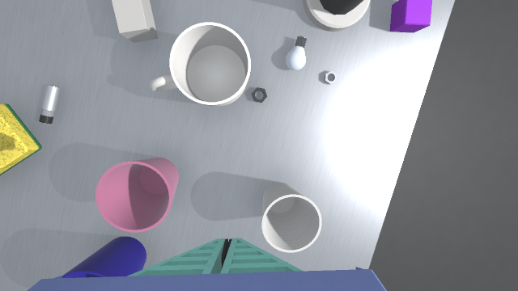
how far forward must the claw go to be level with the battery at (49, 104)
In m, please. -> 0.238 metres.
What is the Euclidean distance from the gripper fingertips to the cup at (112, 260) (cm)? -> 26.4 centimetres.
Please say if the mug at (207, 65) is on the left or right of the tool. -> Left.
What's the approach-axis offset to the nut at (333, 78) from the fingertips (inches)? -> 10.9 inches.
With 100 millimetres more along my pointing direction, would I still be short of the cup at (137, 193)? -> Yes.
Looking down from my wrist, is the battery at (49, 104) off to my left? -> Yes.
